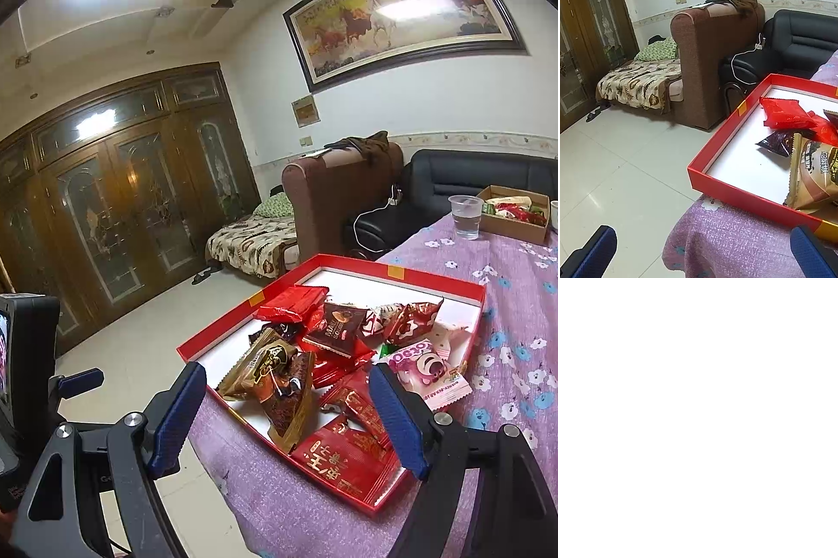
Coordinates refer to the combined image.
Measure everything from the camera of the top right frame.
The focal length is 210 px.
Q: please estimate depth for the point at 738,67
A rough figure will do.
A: 128cm
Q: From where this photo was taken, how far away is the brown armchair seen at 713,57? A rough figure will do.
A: 130cm
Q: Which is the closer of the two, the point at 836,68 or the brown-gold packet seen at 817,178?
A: the brown-gold packet seen at 817,178
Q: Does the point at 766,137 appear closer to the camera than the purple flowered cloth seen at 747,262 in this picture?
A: no
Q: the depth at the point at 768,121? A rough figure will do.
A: 21cm
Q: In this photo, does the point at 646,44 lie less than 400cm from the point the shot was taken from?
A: yes
